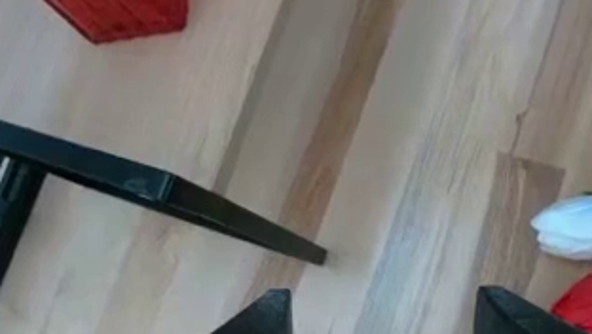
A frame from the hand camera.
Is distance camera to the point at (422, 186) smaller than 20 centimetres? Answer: No.
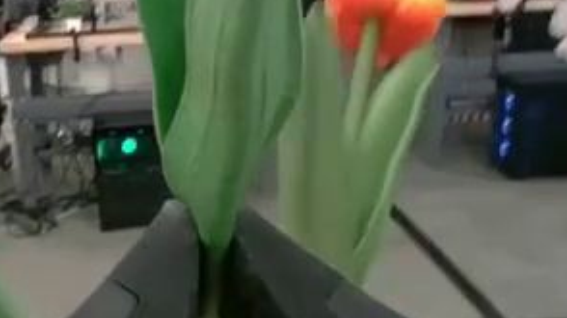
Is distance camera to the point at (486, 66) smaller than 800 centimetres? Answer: Yes.
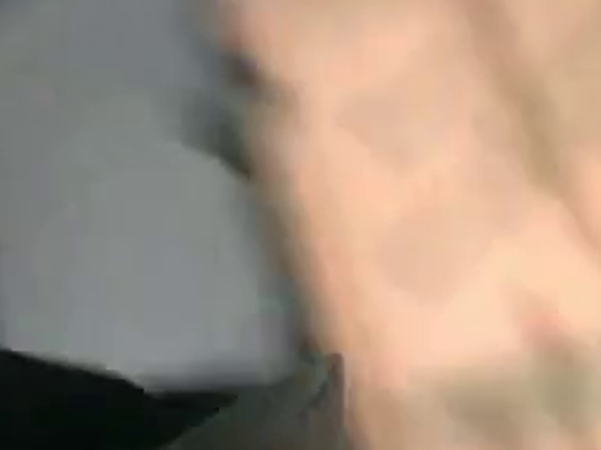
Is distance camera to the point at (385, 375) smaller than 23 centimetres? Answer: No.
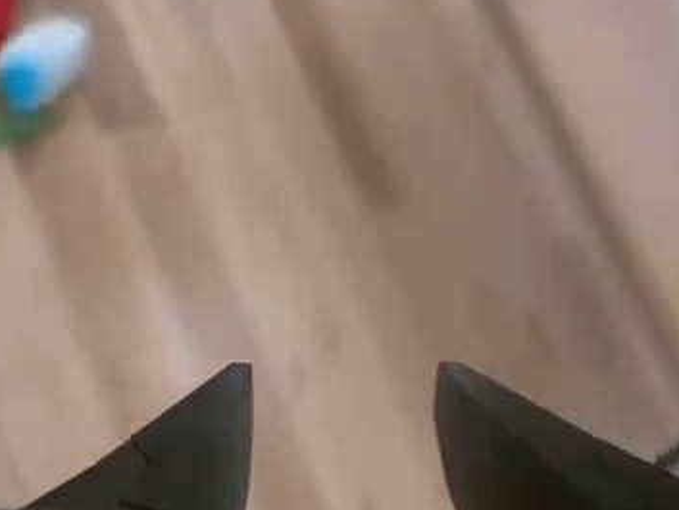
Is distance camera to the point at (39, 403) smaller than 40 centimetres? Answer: Yes.
